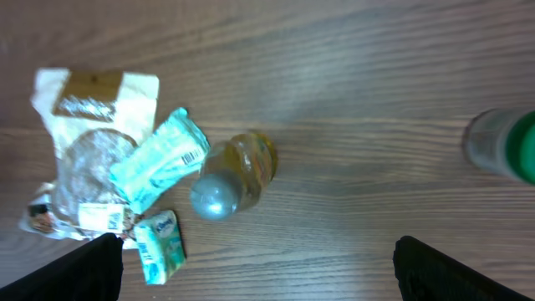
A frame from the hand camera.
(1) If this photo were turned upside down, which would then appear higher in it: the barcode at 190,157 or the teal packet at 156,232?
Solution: the teal packet
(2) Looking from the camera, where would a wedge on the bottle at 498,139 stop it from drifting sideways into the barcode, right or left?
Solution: left
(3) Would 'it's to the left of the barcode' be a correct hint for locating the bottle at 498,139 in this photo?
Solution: no
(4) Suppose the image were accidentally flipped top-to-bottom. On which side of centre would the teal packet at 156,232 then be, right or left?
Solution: left
